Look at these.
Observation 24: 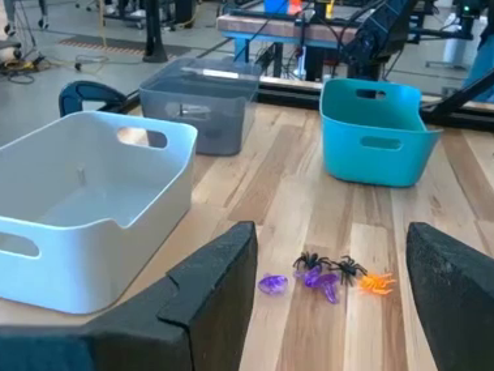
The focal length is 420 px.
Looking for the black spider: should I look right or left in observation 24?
right
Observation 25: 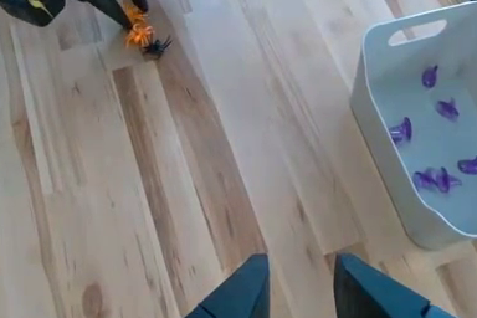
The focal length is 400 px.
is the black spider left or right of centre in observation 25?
left
